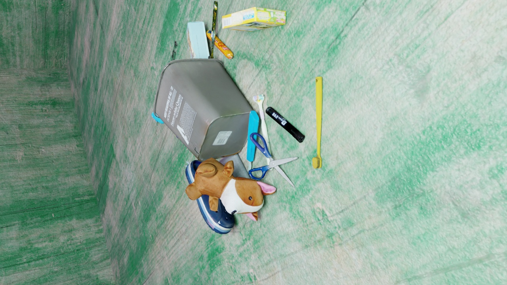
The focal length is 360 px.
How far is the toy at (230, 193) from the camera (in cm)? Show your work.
Edges: (195, 170), (262, 207)
Actual span ≈ 18.8 cm
Span in the image = √((262 - 195)² + (207 - 170)²) = 77 px
Distance = focal length × actual span / span in the image = 360 × 18.8 / 77 = 87.9 cm
